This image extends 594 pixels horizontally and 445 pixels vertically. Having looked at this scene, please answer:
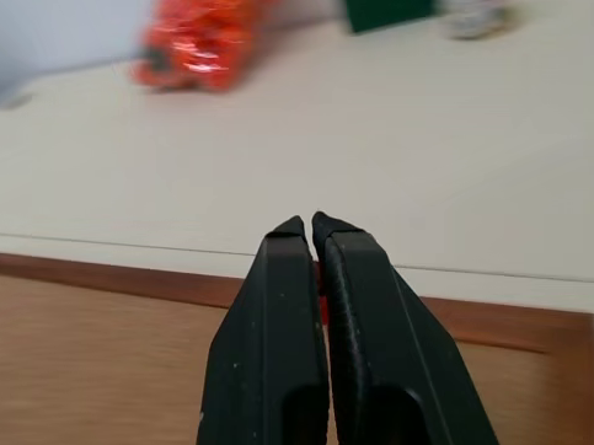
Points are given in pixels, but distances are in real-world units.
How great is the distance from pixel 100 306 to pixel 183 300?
59 mm

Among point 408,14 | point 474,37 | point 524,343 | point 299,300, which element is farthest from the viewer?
point 408,14

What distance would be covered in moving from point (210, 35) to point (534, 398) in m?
0.434

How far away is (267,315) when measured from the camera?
0.066 metres

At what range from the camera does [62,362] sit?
247mm

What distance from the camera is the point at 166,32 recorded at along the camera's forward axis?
1.647ft

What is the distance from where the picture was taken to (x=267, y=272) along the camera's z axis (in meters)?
0.075

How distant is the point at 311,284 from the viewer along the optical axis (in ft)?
0.241

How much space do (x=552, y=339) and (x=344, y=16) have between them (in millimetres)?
397

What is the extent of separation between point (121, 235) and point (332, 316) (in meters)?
0.298

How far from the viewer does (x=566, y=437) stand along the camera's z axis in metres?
0.150

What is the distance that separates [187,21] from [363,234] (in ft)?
1.546

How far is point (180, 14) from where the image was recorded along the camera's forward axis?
0.501 metres

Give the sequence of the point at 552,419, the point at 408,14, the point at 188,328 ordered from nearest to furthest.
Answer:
the point at 552,419 → the point at 188,328 → the point at 408,14

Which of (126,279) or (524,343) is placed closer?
(524,343)

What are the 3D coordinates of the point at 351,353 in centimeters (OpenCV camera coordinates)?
(0.7, 1.7, 6.6)

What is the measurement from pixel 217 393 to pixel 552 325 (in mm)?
150

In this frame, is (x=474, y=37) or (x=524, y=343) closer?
(x=524, y=343)

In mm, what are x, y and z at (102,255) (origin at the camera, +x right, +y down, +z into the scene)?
(-136, 23, 329)

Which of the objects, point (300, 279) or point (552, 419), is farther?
point (552, 419)

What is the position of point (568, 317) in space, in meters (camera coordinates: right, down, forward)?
(0.094, 0.033, 0.176)

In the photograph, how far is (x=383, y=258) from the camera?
80 millimetres

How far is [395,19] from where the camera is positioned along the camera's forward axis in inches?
18.64
